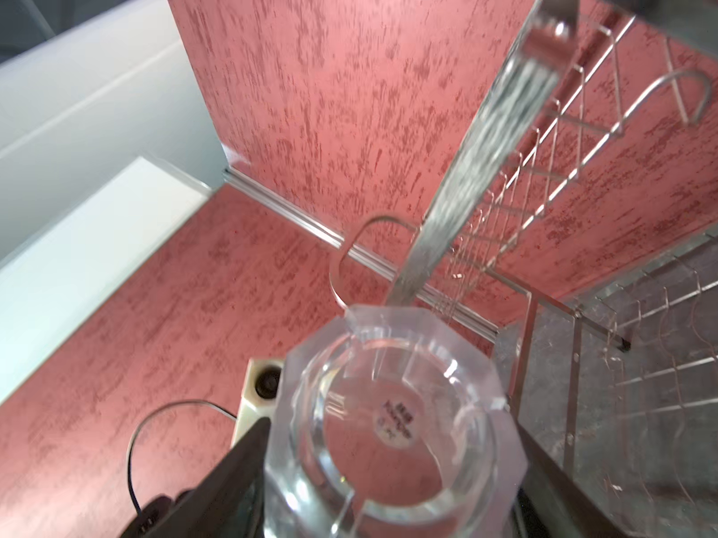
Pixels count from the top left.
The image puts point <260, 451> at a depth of 8.9 cm.
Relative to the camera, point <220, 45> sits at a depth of 60.5 cm.
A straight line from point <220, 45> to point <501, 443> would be 76.1 cm long.
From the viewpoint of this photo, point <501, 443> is 7.3 cm away.
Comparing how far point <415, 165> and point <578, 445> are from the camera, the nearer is point <578, 445>.
